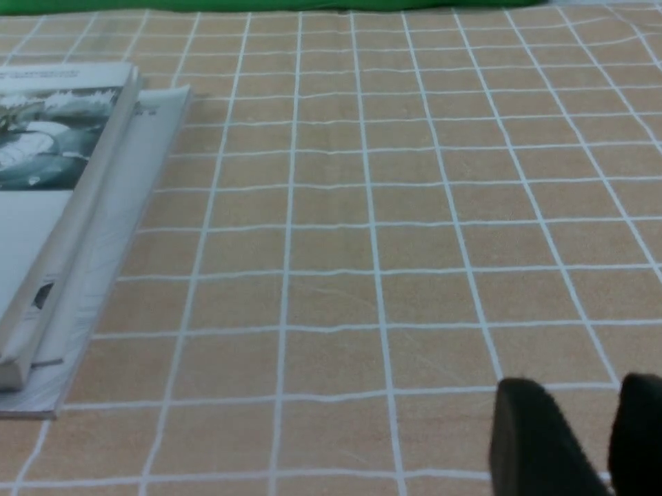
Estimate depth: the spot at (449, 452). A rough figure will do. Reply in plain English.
It's about 254 millimeters away.
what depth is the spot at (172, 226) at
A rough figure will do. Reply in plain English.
Estimated at 381 millimeters.
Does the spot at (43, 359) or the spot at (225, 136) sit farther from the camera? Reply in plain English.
I think the spot at (225, 136).
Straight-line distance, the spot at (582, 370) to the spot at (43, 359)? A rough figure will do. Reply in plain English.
About 249 millimeters apart.
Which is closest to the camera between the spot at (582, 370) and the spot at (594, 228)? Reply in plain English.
The spot at (582, 370), I think.
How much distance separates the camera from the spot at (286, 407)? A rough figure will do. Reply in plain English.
Around 275 millimeters.
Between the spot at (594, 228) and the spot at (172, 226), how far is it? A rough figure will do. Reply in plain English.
Around 253 millimeters, point to point.
